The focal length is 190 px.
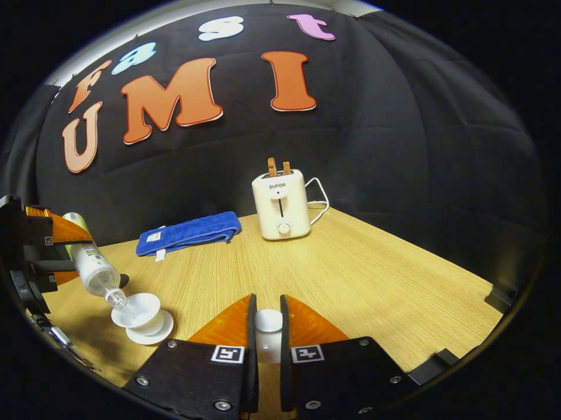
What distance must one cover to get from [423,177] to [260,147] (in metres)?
0.595

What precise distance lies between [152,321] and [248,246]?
33.8 cm

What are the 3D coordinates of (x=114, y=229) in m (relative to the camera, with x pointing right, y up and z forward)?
(-0.723, -0.092, 0.576)

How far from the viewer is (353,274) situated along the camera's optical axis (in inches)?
10.97

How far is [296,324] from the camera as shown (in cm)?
9.5

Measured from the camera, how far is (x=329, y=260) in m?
0.339

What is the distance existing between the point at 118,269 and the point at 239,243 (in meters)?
0.405

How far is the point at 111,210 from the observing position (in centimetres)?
54.7

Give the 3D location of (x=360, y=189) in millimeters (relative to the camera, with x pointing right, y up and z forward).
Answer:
(326, 96, 712)

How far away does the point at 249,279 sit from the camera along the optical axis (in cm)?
31.9

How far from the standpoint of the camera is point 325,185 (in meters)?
0.746

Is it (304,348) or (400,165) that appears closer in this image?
(304,348)

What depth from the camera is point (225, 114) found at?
0.553 meters

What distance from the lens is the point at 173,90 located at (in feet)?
1.507

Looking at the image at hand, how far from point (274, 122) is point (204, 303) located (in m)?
0.644

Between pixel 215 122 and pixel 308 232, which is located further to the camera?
pixel 215 122

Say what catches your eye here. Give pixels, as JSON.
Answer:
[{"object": "white teacup lid", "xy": [267, 320]}]

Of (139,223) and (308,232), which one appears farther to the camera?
(139,223)
